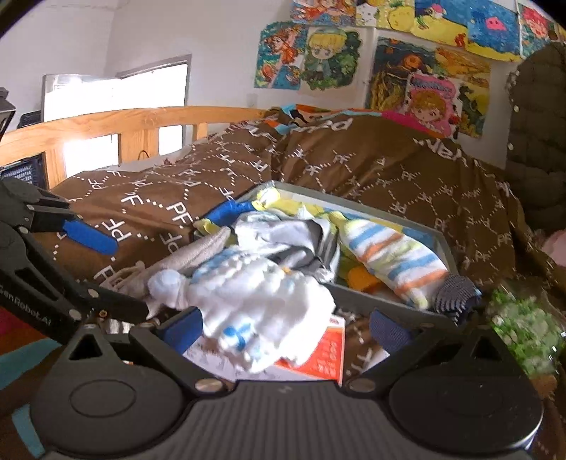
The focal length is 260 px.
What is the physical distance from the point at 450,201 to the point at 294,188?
350 millimetres

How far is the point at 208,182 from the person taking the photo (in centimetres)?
40.6

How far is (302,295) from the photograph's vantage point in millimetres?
186

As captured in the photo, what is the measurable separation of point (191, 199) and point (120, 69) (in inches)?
85.62

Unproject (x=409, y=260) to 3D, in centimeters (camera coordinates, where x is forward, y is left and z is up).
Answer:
(27.7, -14.0, -1.7)

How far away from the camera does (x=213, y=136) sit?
28.94 inches

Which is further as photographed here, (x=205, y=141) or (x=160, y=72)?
(x=160, y=72)

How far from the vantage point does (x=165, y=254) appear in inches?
11.92

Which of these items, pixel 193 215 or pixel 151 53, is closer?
pixel 193 215

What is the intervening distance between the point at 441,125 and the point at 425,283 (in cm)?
94.5

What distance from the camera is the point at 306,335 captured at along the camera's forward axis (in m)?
0.171

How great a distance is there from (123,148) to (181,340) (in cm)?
56.8

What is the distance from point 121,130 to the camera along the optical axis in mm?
459

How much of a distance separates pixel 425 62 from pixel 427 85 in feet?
0.348

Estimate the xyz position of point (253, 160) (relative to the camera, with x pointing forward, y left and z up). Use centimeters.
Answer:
(56.7, 7.4, 19.2)

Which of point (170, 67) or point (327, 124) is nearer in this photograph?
point (327, 124)

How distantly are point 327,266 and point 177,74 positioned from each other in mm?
1667

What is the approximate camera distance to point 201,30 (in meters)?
1.103

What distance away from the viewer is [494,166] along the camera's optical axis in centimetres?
80.8

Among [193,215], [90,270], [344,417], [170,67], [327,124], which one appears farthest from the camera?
[170,67]

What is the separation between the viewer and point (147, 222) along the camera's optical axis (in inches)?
11.48

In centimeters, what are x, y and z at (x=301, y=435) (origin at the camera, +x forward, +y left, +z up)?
(4.1, -0.3, -3.6)

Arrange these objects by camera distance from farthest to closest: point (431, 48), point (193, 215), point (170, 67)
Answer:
point (170, 67)
point (431, 48)
point (193, 215)
